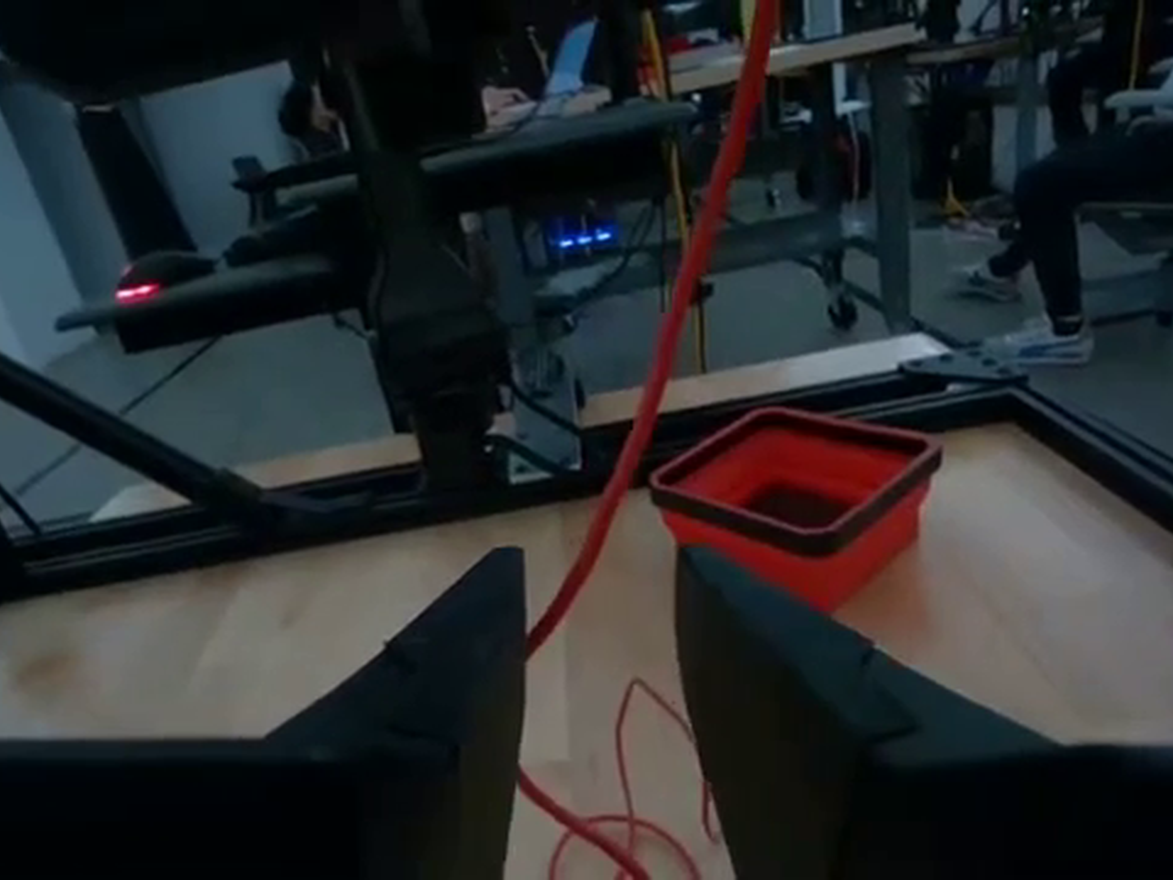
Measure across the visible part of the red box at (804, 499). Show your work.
Real size ≈ 12.8 cm
Opposite edges: (677, 458), (915, 535)
Apparent size = sqrt((915 - 677)^2 + (535 - 458)^2) = 250 px
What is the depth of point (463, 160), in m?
0.847
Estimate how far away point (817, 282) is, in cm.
333.3
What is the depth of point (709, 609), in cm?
8.5
